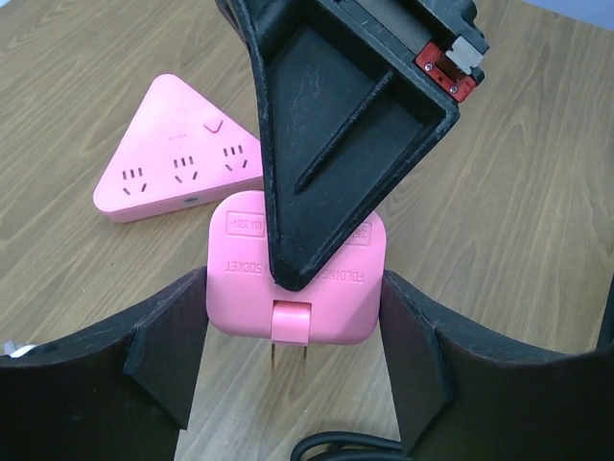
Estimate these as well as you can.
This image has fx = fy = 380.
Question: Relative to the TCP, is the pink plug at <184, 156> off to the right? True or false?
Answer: False

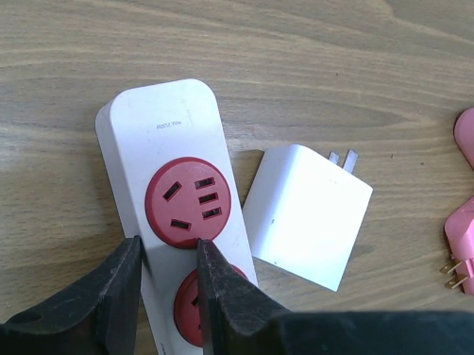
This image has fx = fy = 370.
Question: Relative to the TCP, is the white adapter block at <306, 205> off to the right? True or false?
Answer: True

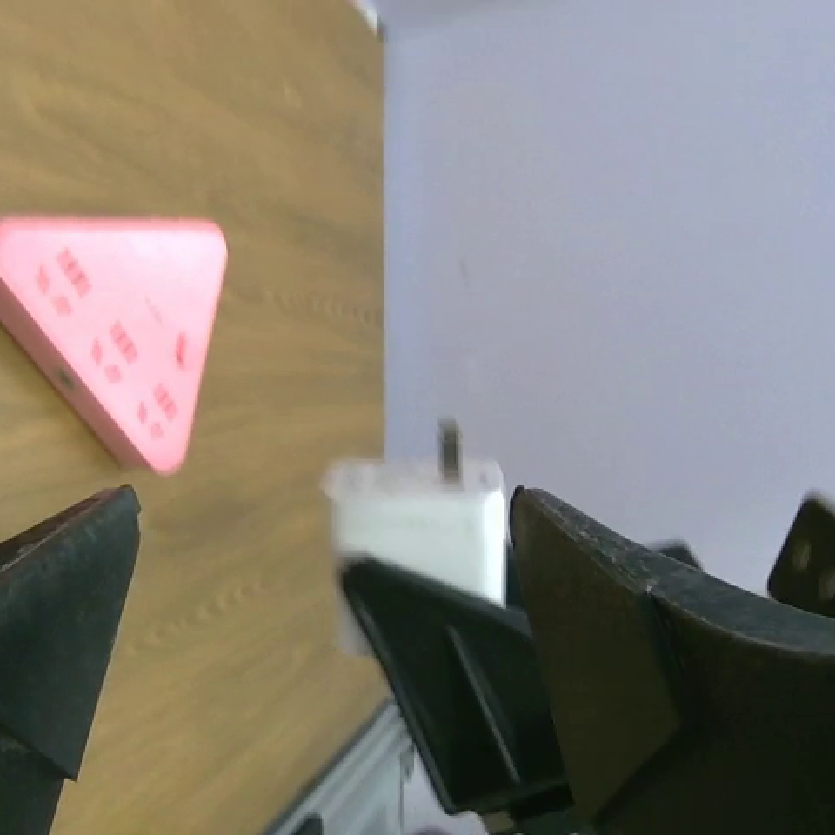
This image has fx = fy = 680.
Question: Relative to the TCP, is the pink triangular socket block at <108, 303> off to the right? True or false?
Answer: False

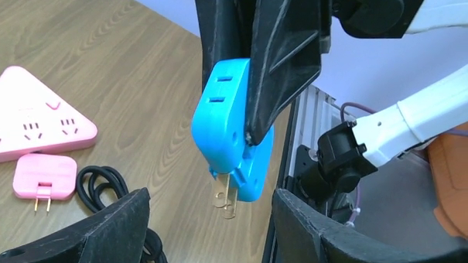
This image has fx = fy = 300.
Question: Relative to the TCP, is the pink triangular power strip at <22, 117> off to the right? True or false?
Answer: False

